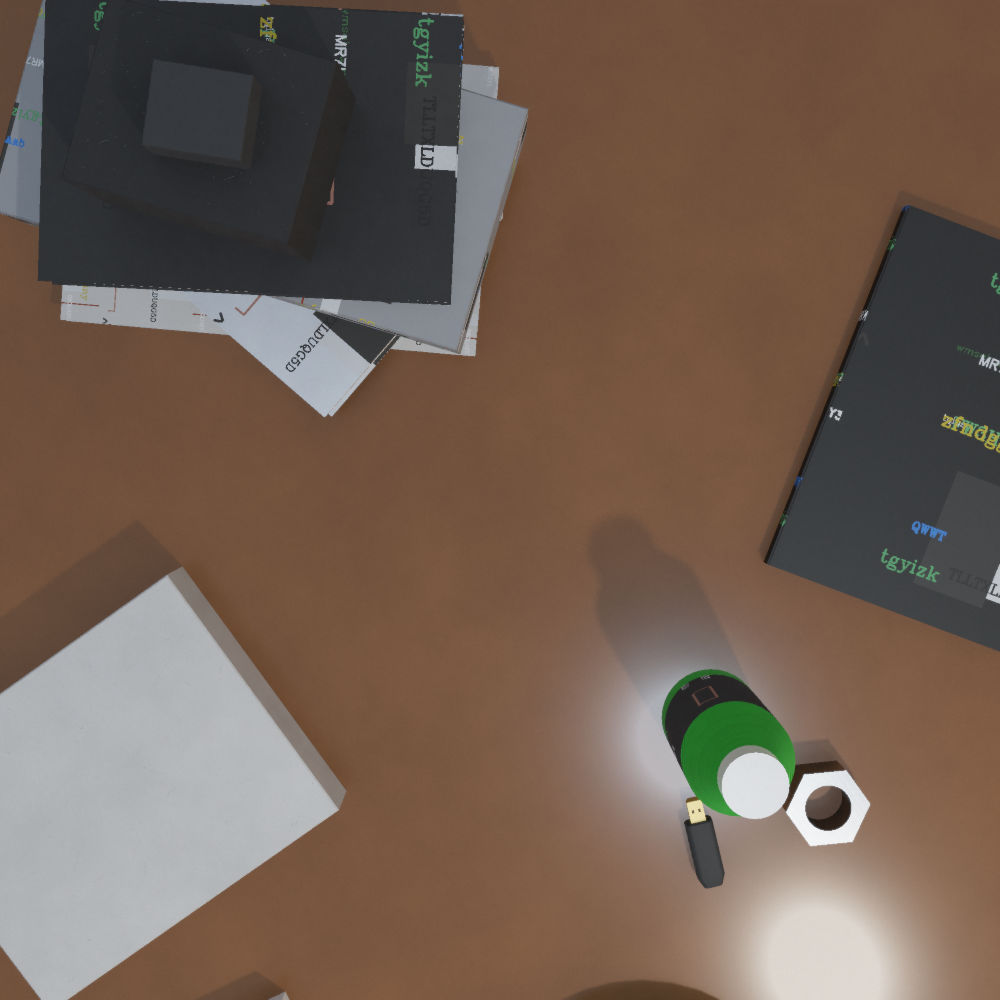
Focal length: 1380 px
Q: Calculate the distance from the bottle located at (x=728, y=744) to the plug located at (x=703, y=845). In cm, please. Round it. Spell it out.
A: thirteen centimetres
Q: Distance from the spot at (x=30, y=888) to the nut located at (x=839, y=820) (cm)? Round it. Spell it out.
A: forty-three centimetres
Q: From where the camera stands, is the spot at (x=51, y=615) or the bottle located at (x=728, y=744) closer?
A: the bottle located at (x=728, y=744)
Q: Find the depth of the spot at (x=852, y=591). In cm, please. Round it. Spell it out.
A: seventy-three centimetres
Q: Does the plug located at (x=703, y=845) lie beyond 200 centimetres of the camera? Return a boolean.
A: false
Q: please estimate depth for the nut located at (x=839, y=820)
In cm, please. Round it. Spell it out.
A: seventy-four centimetres
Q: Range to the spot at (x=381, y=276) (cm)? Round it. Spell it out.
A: sixty centimetres
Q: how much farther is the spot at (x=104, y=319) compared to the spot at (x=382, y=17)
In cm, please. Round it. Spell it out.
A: twelve centimetres
